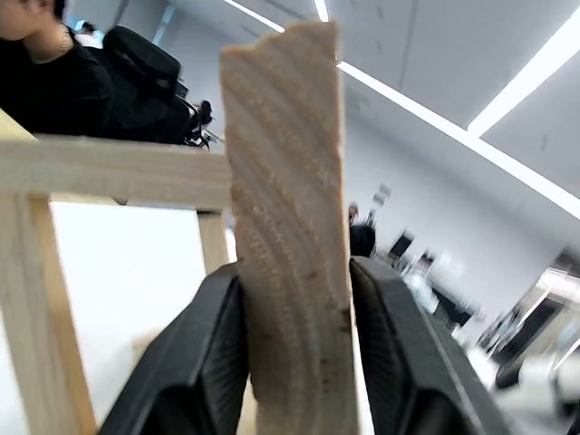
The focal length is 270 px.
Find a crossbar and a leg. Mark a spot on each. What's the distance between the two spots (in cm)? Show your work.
Crossbar: pixel (109, 169), depth ≈ 10.5 cm
Leg: pixel (51, 300), depth ≈ 11.8 cm
Difference across the image ≈ 6.3 cm
Depth difference = 11.8 - 10.5 = 1.3 cm
Total distance = sqrt(difference across the image^2 + depth difference^2) = sqrt(6.3^2 + 1.3^2) = 6.4 cm
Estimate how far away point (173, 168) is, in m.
0.10
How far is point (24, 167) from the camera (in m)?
0.10
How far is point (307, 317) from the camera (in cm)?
7.5
